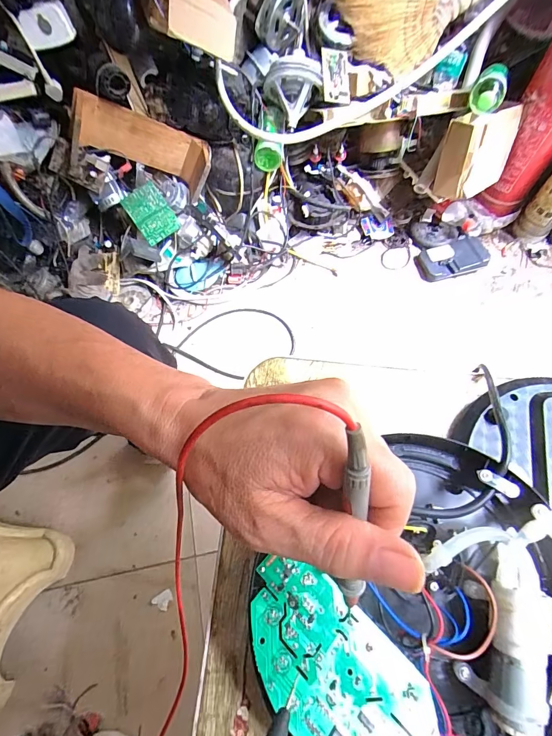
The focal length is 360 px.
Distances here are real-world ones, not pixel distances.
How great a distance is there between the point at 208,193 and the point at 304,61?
36.7 centimetres

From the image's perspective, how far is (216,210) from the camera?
39.78 inches

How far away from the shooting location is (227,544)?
0.956ft

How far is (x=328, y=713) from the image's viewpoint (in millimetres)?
209

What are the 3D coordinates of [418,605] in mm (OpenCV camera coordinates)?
(99, 166, 253)

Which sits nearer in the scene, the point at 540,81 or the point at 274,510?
the point at 274,510

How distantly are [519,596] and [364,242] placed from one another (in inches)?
38.07

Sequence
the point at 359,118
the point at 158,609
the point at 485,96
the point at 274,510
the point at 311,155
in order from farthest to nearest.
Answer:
the point at 311,155 > the point at 359,118 > the point at 485,96 > the point at 158,609 > the point at 274,510

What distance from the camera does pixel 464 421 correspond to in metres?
0.34

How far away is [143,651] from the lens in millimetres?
646

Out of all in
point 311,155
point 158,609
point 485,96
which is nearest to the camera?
point 158,609

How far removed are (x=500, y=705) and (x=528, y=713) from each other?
14 millimetres

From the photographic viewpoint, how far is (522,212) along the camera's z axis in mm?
1027

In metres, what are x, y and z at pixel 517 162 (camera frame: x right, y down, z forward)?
(0.612, -0.521, 0.920)

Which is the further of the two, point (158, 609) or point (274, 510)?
point (158, 609)

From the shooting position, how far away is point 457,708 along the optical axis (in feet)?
0.78

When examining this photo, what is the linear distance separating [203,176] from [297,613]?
3.017ft

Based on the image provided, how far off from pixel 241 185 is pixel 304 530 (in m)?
0.95

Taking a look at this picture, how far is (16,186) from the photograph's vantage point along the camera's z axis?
80.0 centimetres

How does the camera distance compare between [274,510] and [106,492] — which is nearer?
[274,510]

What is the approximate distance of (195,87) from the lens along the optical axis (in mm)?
823

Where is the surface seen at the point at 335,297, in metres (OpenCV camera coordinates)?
(0.165, -0.195, 1.006)

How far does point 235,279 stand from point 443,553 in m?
0.85
